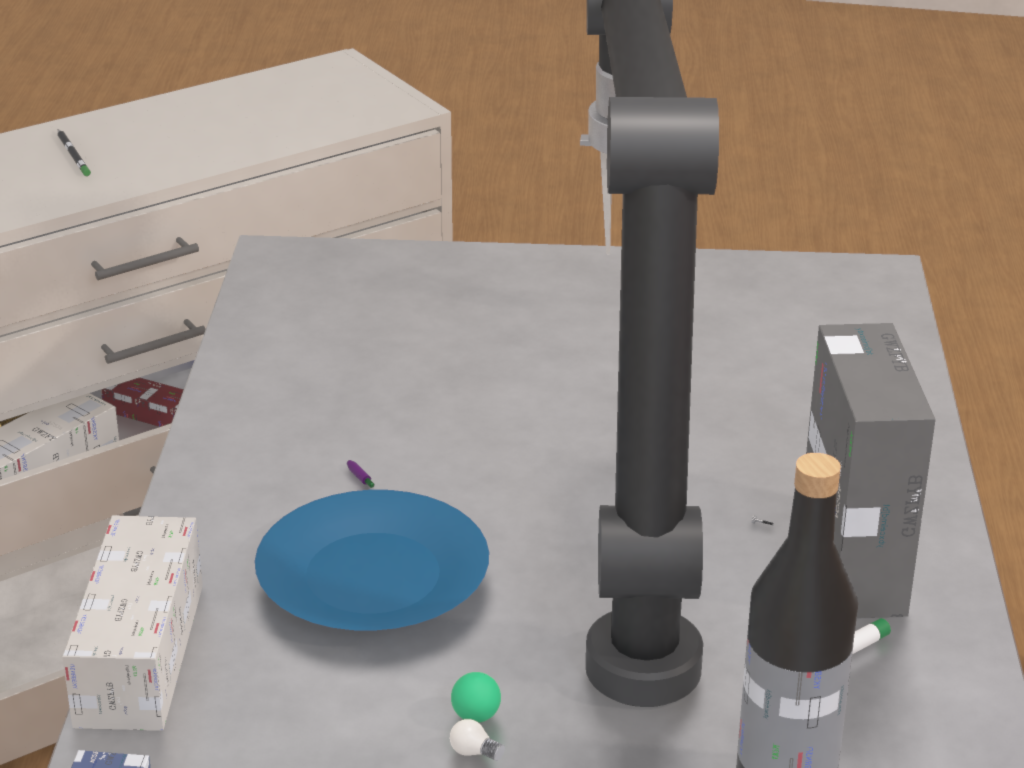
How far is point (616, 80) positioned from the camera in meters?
1.628

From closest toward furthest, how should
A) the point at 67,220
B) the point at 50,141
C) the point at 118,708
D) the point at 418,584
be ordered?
the point at 118,708, the point at 418,584, the point at 67,220, the point at 50,141

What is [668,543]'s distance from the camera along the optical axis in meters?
1.555

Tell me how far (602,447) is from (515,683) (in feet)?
1.169

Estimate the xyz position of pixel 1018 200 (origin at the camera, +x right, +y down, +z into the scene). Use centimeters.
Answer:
(94.0, -34.0, 374.4)

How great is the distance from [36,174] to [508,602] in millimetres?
1037

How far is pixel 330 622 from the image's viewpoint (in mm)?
1677

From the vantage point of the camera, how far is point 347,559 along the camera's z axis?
177.5 centimetres

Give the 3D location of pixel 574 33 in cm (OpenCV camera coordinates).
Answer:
(13.7, -76.8, 442.2)

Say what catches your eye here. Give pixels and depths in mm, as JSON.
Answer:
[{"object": "plate", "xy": [372, 560], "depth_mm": 1774}, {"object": "plug", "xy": [360, 473], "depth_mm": 1880}]

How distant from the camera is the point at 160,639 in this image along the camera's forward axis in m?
1.571

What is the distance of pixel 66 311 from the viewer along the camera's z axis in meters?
2.436

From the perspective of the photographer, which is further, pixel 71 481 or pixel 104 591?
pixel 71 481

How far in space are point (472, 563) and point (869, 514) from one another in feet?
1.130

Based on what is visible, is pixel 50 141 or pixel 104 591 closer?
pixel 104 591

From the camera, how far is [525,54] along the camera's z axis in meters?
4.321

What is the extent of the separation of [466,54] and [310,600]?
9.020ft

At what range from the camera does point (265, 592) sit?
1.707 meters
